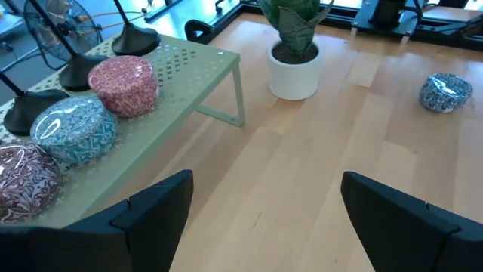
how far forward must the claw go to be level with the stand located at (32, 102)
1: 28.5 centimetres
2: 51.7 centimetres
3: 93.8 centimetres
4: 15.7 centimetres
4
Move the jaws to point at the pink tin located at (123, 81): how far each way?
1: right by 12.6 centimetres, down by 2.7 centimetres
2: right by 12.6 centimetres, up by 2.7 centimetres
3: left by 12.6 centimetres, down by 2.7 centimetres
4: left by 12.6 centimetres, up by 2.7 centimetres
4
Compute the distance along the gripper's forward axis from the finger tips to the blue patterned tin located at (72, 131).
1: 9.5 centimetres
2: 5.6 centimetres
1
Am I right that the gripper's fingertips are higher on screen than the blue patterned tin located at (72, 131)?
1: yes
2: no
2
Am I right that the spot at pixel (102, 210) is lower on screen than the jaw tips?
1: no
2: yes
2
